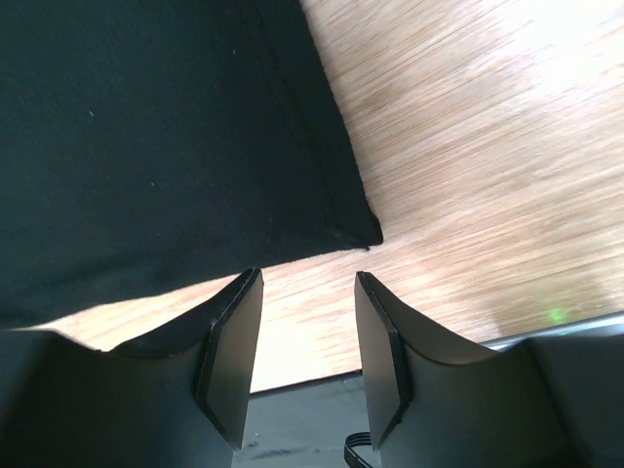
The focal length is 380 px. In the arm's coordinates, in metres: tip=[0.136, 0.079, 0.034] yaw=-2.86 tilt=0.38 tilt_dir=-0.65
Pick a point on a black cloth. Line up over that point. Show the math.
Black cloth: at (176, 153)
Spot straight below the gripper: (320, 244)
Offset right in the image ≈ -0.062 m
Offset up in the image ≈ 0.037 m
Image right, in the arm's axes = (cos(yaw), sin(yaw)) = (cos(-2.86), sin(-2.86)) = (-0.961, -0.278)
Image up, in the arm's axes = (-sin(yaw), cos(yaw)) = (0.278, -0.961)
Move = offset right · image right + offset up · image up = -0.062 · (-0.961, -0.278) + 0.037 · (0.278, -0.961) = (0.070, -0.018) m
Goal = tip + move = (0.136, 0.079) + (0.070, -0.018) = (0.206, 0.061) m
Length of the move = √(0.070² + (-0.018)²) = 0.072 m
Lined up already (within 0.02 m)? 0.072 ≥ 0.02, so no
